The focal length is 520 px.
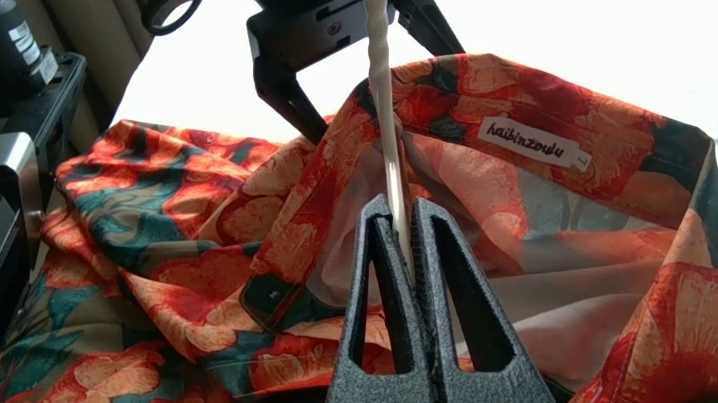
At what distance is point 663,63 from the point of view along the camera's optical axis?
470mm

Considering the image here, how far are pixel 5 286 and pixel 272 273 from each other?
0.896ft

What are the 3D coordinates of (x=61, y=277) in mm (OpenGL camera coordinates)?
(-207, -53, -357)

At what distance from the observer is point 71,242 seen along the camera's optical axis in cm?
37.8

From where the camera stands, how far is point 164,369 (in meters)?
0.276

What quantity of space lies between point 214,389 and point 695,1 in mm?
608

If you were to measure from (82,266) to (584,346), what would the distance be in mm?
324

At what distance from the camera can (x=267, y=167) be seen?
1.121 feet

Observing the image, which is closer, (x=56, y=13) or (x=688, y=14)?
(x=688, y=14)

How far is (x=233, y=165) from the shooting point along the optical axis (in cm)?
41.1

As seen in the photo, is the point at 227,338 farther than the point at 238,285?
No

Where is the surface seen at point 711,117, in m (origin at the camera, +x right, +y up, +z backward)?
(0.273, 0.065, -0.395)

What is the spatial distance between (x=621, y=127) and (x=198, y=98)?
43.5 centimetres

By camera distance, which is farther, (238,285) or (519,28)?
(519,28)

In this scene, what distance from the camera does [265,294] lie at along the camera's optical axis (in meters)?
0.268

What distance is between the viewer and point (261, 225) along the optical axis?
1.083 feet

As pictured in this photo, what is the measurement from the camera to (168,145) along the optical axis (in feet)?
1.442

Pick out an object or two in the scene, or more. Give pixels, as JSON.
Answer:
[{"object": "hanger", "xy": [378, 65]}]
